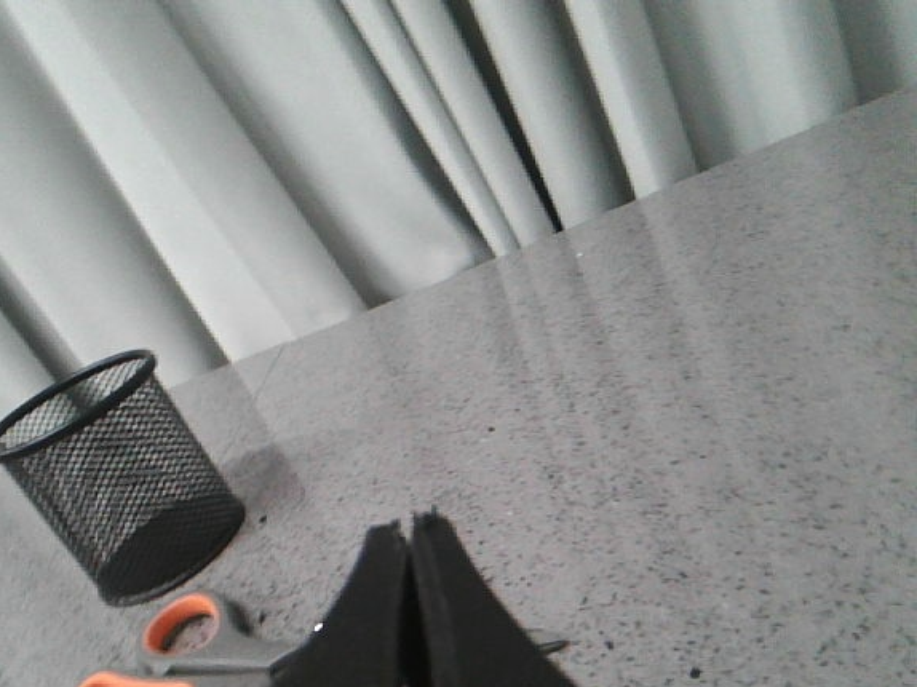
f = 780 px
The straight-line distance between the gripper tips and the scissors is 198 millimetres.
